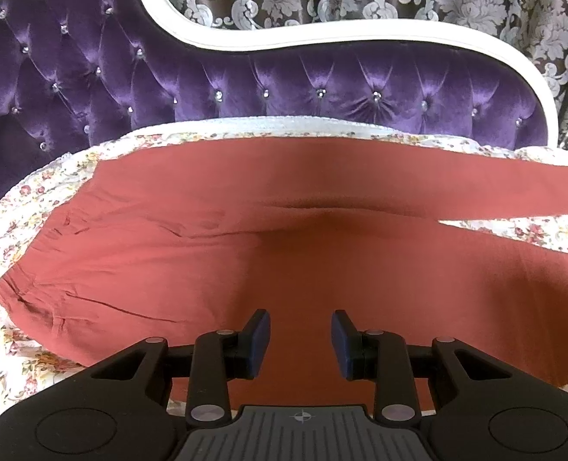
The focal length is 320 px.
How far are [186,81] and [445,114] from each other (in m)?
0.477

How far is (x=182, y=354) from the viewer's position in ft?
0.303

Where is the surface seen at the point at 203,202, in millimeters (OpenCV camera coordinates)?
(-87, -31, 341)

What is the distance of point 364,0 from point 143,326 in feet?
1.921

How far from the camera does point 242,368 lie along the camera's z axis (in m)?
0.093

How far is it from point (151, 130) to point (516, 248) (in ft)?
2.009

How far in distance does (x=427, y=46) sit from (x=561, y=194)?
33.2 cm

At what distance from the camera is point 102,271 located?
0.958ft

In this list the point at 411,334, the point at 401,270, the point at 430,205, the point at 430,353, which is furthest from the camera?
the point at 430,205

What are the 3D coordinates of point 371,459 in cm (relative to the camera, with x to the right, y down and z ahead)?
(1.5, 4.2, 4.6)

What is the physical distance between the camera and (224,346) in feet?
0.315

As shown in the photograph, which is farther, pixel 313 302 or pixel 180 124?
pixel 180 124

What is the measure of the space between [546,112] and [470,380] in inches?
26.56

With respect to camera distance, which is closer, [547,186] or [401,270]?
[401,270]

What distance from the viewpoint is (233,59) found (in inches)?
20.91

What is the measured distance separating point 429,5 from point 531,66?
0.746ft

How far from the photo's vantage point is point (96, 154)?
53.1cm

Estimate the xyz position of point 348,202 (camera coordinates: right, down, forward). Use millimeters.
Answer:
(67, -29, 334)

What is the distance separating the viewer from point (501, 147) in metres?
0.493

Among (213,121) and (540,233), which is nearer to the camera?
(540,233)

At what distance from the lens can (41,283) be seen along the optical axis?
0.282 meters

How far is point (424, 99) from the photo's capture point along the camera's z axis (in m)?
0.486

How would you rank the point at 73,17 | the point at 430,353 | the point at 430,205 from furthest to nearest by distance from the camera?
1. the point at 73,17
2. the point at 430,205
3. the point at 430,353
